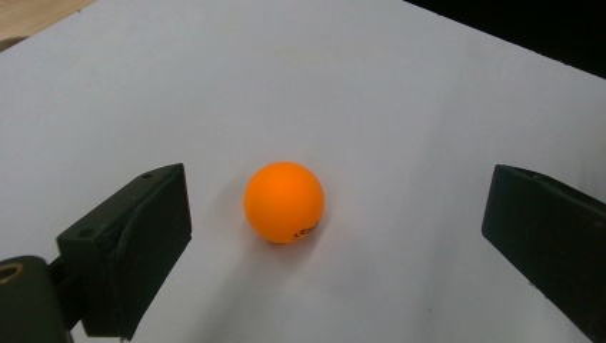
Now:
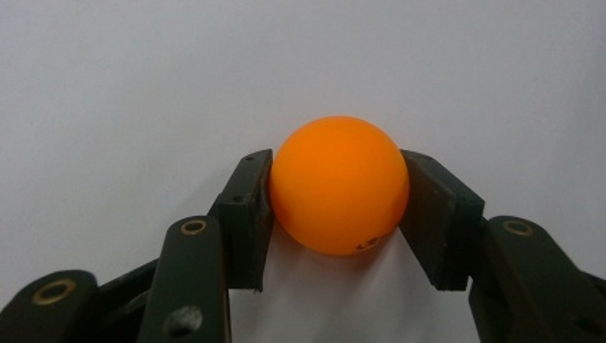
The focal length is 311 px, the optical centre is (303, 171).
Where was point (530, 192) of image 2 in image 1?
[395, 210]
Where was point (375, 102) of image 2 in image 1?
[300, 152]
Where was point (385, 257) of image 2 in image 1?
[302, 251]
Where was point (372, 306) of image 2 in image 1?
[293, 280]
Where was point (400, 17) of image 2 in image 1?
[320, 97]
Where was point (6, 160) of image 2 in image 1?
[34, 187]
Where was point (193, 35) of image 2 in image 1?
[176, 102]
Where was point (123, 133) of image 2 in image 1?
[124, 169]
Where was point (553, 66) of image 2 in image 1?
[414, 132]
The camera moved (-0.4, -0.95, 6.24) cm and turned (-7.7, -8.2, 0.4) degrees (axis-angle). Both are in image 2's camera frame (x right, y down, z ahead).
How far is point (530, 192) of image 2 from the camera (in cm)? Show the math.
Same point in image 1: (395, 210)
Lens distortion: small
With the camera's turn undone = (395, 210) rotated by (7.7, 8.2, -0.4) degrees = (445, 168)
Disparity in x = 445 - 530 = -85 px
Pixels from centre = 445 - 303 = 142 px
Depth = (focal length * move right - pixels from centre * move ahead) / disparity = (311 * (-0.4) - 142 * 6.24) / (-85) = (-124.4 - 886.08) / (-85) = -1010.48 / (-85) = 11.9 cm
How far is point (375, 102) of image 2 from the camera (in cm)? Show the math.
Same point in image 1: (300, 152)
Lens distortion: small
With the camera's turn undone = (300, 152) rotated by (7.7, 8.2, -0.4) degrees = (345, 109)
Disparity in x = 345 - 375 = -30 px
Pixels from centre = 345 - 303 = 42 px
Depth = (focal length * move right - pixels from centre * move ahead) / disparity = (311 * (-0.4) - 42 * 6.24) / (-30) = (-124.4 - 262.08) / (-30) = -386.48 / (-30) = 12.9 cm
